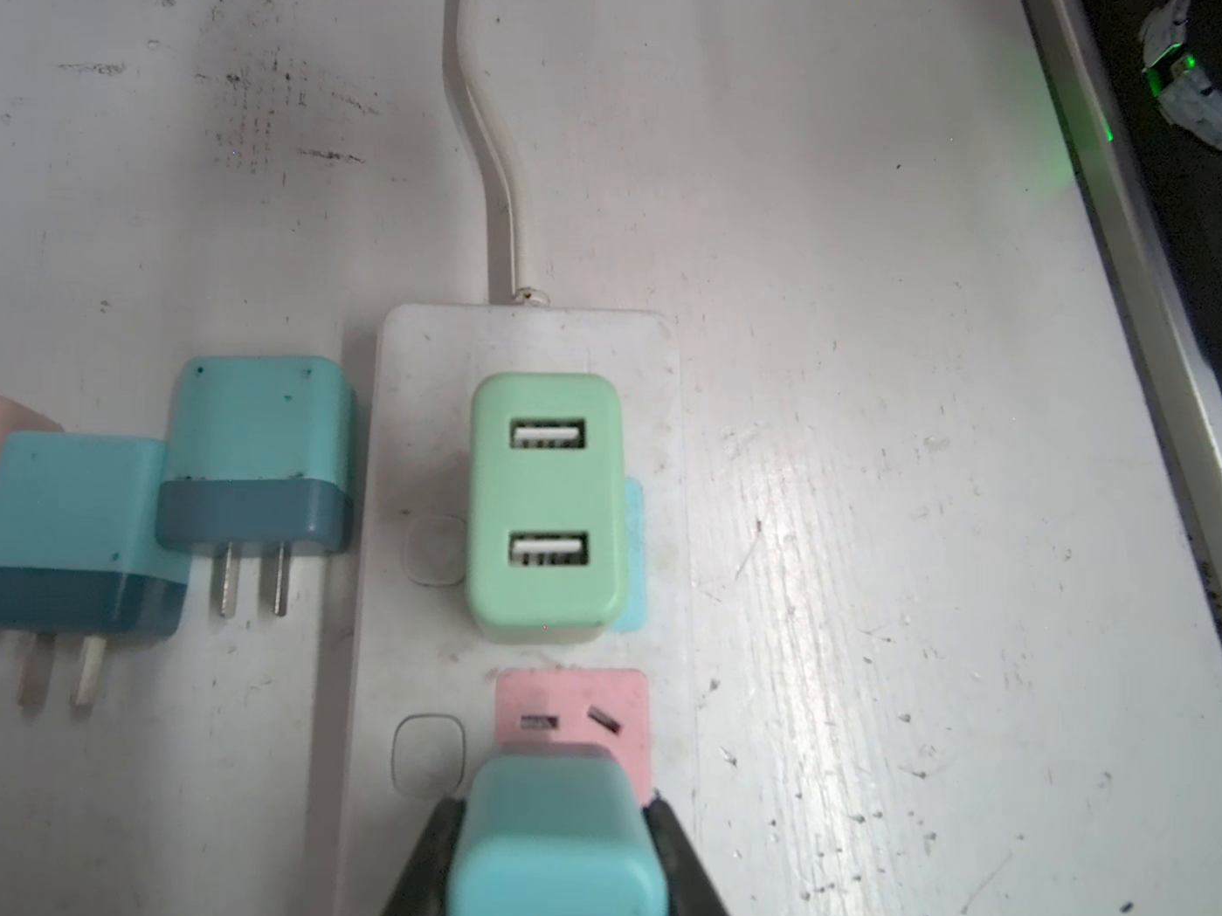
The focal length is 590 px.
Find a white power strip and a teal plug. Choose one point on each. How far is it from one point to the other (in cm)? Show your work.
White power strip: at (429, 666), depth: about 13.2 cm
Teal plug: at (557, 896), depth: about 6.7 cm
Offset across the image: about 2.9 cm
Depth offset = 13.2 - 6.7 = 6.5 cm
Total distance = sqrt(offset across the image^2 + depth offset^2) = sqrt(2.9^2 + 6.5^2) = 7.1 cm
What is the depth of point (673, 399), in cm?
14.9
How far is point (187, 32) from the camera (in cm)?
20.2
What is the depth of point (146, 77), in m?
0.20
